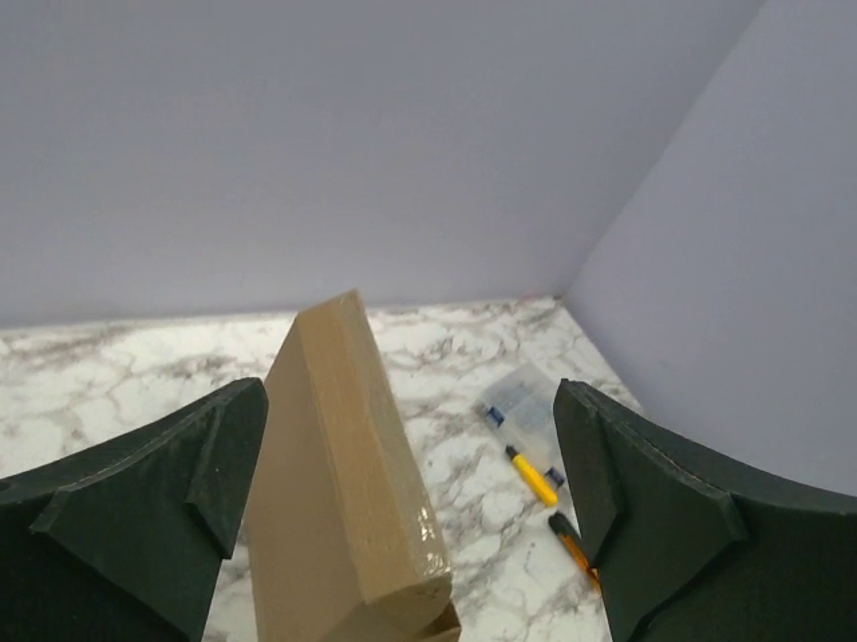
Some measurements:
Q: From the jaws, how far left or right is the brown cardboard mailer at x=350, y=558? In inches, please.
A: It comes to 1.9 in left.
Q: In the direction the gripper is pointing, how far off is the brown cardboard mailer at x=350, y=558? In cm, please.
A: Still 2.4 cm.
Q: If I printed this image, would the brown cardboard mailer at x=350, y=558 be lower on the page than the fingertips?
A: Yes.
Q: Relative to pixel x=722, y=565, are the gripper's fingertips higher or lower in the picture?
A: The gripper's fingertips are higher in the picture.
